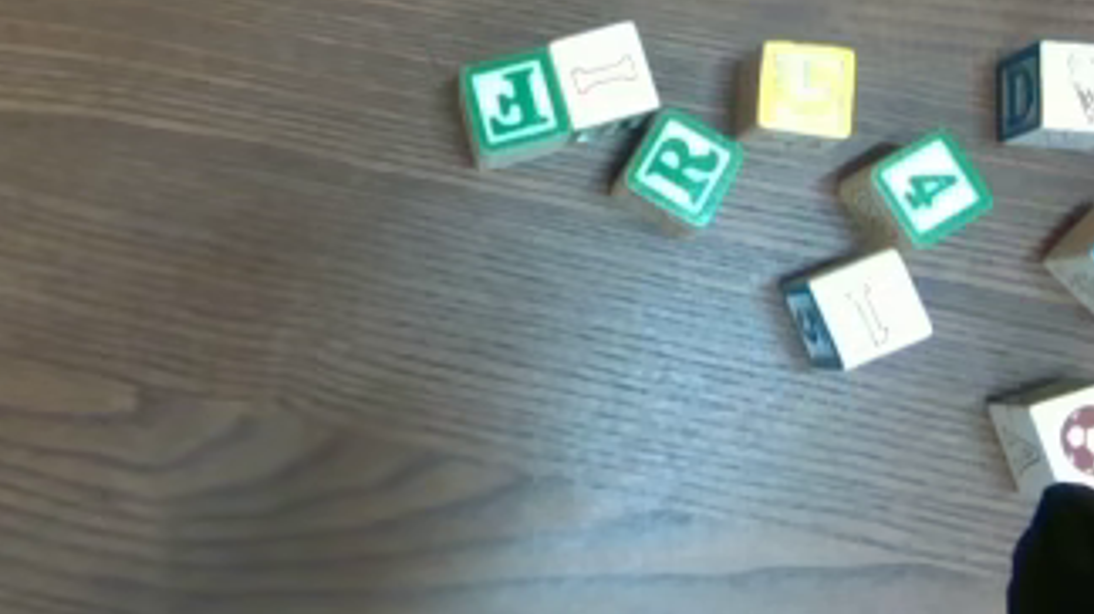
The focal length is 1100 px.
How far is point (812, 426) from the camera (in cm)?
36.6
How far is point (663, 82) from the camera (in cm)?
38.8
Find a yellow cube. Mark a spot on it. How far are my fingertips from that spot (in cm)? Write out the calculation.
Where the fingertips would meet: pixel (418, 545), depth: about 9.5 cm
Yellow cube: pixel (798, 75), depth: about 35.6 cm
Ahead = object depth - fingertip depth = 35.6 - 9.5 = 26.1 cm
Right of the fingertips: about 12.1 cm
Down from the fingertips: about -6.0 cm
Distance = sqrt(ahead^2 + right^2 + down^2) = sqrt(26.1^2 + 12.1^2 + (-6.0)^2) = 29.4 cm
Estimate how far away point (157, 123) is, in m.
0.387
